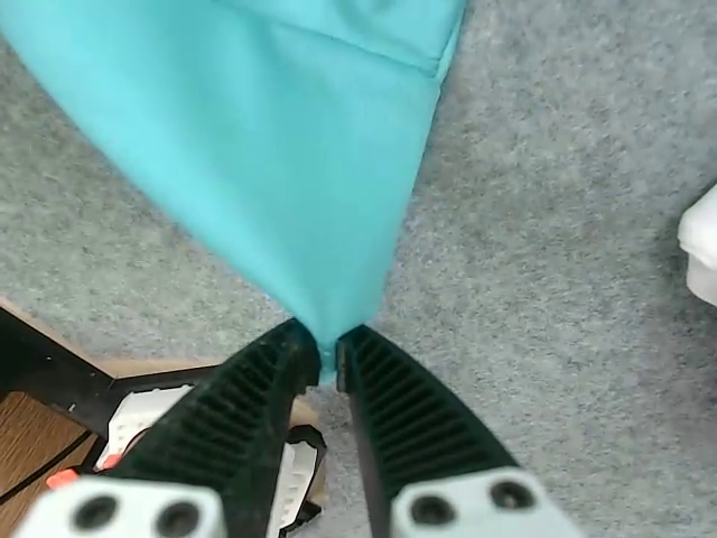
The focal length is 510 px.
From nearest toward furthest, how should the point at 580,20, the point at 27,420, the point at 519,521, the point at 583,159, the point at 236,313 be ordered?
the point at 519,521 → the point at 580,20 → the point at 583,159 → the point at 236,313 → the point at 27,420

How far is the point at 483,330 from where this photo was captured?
0.205 m

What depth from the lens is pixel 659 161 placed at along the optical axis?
0.161 m

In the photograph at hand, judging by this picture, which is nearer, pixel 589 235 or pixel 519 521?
pixel 519 521

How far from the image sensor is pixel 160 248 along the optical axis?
197mm

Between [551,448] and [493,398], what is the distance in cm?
4.4

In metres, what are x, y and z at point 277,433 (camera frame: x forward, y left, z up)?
(0.102, 0.015, -0.034)

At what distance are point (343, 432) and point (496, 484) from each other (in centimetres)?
17.8

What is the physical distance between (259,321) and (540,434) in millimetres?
138

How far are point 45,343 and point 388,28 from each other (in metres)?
0.200

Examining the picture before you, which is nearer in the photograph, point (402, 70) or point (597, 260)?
point (402, 70)

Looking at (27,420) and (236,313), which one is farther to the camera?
(27,420)

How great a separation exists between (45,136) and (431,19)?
0.134m

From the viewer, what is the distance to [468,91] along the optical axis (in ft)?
0.507

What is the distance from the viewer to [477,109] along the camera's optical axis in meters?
0.157

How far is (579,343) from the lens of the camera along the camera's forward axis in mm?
204

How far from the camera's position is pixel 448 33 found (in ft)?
0.466

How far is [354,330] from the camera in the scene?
0.131 metres

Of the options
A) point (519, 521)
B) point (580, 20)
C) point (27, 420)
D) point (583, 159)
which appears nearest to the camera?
point (519, 521)

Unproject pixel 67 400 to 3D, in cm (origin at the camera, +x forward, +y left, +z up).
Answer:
(25.0, 13.9, -6.7)

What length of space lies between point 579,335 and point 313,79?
14.1 centimetres

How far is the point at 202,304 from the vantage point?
21.0 centimetres

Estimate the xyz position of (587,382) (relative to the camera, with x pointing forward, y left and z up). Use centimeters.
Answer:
(21.5, -9.9, -5.0)
